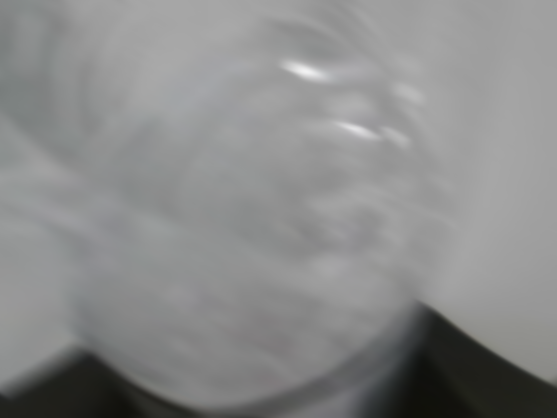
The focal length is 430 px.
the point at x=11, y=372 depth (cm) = 20.3
